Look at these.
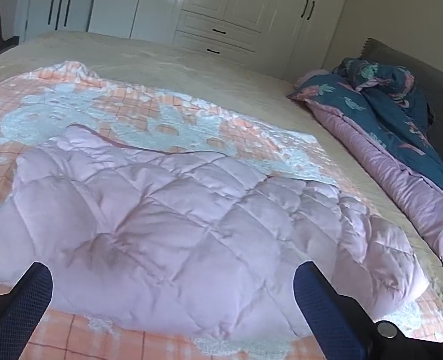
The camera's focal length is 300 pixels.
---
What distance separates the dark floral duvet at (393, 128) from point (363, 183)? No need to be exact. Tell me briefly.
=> Estimated: 470 millimetres.
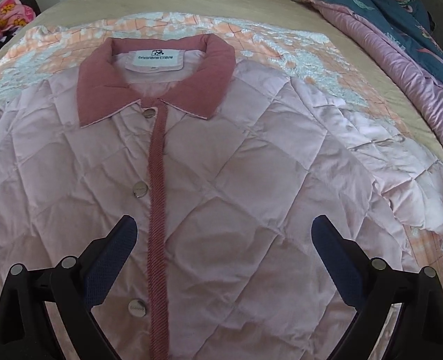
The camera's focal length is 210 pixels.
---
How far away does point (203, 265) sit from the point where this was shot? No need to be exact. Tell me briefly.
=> 150 millimetres.
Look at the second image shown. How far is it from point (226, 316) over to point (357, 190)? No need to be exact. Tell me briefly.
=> 166 millimetres
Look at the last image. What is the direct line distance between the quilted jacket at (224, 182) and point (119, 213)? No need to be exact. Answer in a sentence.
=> That's roughly 94 millimetres.
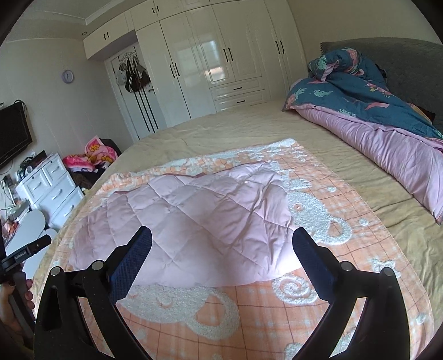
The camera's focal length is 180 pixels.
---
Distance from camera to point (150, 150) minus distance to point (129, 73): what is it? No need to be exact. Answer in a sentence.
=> I'd say -1260 millimetres.
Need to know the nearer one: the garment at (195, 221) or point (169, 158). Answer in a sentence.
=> That would be the garment at (195, 221).
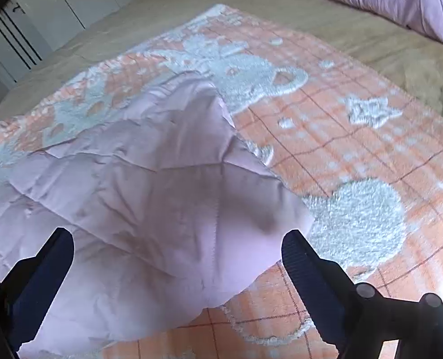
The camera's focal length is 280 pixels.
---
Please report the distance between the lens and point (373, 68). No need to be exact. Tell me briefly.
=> Estimated at 327 millimetres.
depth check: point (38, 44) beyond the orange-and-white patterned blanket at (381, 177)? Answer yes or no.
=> Yes.
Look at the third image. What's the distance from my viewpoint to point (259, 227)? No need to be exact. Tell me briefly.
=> About 260 millimetres from the camera.
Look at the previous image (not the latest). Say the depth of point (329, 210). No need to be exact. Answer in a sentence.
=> It's 330 millimetres away.
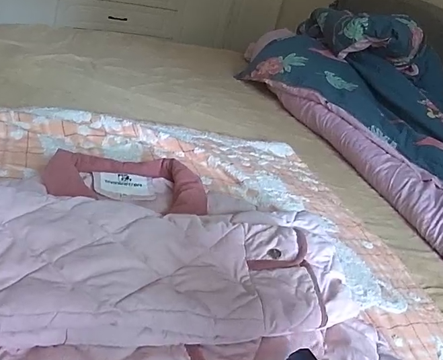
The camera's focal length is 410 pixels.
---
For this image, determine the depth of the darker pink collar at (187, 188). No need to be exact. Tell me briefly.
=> About 587 millimetres from the camera.
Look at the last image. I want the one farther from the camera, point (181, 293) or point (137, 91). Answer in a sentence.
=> It's point (137, 91).
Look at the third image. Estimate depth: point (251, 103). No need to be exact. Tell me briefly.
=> Somewhere near 2388 millimetres.
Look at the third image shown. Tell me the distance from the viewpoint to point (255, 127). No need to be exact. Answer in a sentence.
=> That's 941 millimetres.
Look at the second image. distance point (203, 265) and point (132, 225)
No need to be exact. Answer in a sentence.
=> It's about 69 millimetres.
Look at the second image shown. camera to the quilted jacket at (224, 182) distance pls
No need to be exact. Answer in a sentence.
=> The depth is 188 millimetres.
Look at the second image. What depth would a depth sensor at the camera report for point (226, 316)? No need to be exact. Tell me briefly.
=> 131 millimetres or so.
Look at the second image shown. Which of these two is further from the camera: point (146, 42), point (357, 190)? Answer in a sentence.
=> Point (146, 42) sits farther back.
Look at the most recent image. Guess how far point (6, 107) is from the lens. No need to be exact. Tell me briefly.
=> 753 millimetres from the camera.
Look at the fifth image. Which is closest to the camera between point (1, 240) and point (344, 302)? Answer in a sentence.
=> Point (1, 240) is nearer the lens.
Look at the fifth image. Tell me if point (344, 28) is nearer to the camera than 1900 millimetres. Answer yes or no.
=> Yes.
